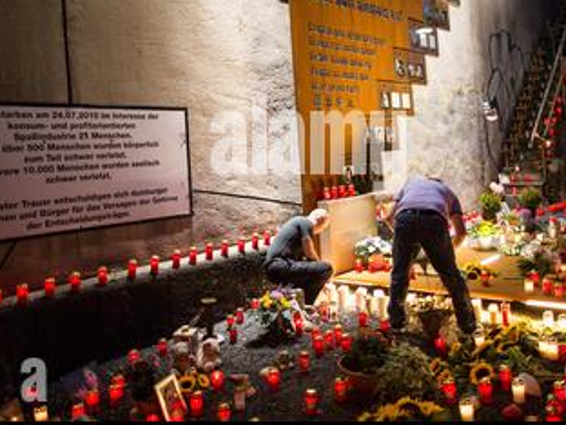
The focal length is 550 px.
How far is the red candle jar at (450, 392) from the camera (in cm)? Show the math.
Edge pixels: (447, 377), (450, 403)
Real span ≈ 19.5 cm
Span in the image = √((450 − 447)² + (403 − 377)²) = 26 px
Distance from the camera = focal length × real span ÷ span in the image = 550 × 19.5 ÷ 26 = 412.5 cm
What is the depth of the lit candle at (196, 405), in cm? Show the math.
Edge pixels: (197, 390), (195, 417)
Real span ≈ 20.7 cm
Span in the image = √((197 − 195)² + (417 − 390)²) = 27 px
Distance from the camera = focal length × real span ÷ span in the image = 550 × 20.7 ÷ 27 = 421.7 cm
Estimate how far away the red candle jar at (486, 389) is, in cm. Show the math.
Edge pixels: (485, 376), (485, 403)
Real span ≈ 19.8 cm
Span in the image = 403 − 376 = 27 px
Distance from the camera = focal length × real span ÷ span in the image = 550 × 19.8 ÷ 27 = 403.3 cm
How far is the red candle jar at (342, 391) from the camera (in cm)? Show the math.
Edge pixels: (342, 377), (339, 402)
Real span ≈ 18.8 cm
Span in the image = √((342 − 339)² + (402 − 377)²) = 25 px
Distance from the camera = focal length × real span ÷ span in the image = 550 × 18.8 ÷ 25 = 413.6 cm
